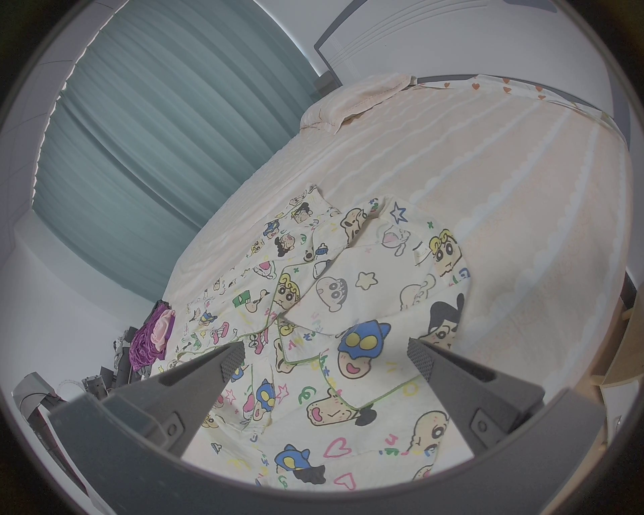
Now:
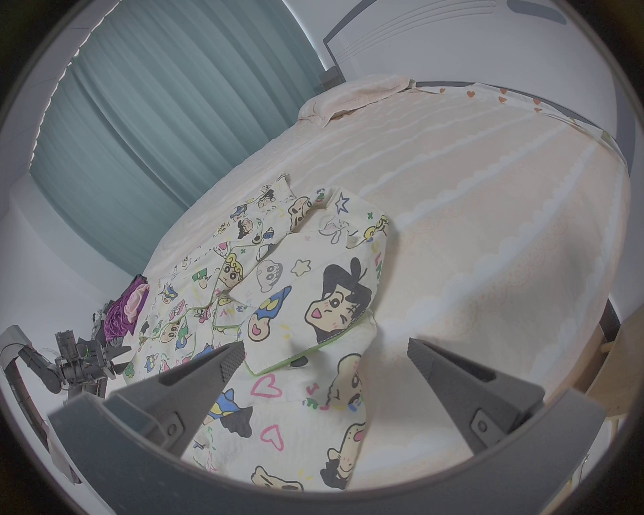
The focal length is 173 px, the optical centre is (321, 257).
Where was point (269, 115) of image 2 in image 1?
[270, 128]
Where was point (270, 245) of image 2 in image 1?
[327, 262]
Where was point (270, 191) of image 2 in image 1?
[304, 204]
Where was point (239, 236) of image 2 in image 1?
[280, 254]
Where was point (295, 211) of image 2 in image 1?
[348, 224]
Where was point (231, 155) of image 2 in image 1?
[237, 171]
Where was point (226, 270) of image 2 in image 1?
[282, 291]
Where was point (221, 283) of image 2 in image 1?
[277, 306]
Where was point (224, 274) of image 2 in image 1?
[280, 295]
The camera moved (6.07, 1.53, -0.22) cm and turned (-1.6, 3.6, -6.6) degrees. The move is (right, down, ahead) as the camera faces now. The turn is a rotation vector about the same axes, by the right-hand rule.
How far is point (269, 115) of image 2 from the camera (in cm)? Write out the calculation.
Match in image 1: (270, 128)
Lens distortion: too large to triangulate
Estimated depth ≈ 115.4 cm
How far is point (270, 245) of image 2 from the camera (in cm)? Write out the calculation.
Match in image 1: (327, 262)
Lens distortion: small
With the camera's turn undone = (327, 262) rotated by (1.6, -3.6, 6.6) degrees = (316, 257)
Parallax in x = 316 - 270 = 46 px
Pixels from centre = 316 - 321 = -5 px
Depth = (focal length · move right - pixels from centre · move ahead) / parallax = (173 · 6.07 - (-5) · (-0.22)) / 46 = (1050.11 - 1.1) / 46 = 1049.01 / 46 = 22.8 cm
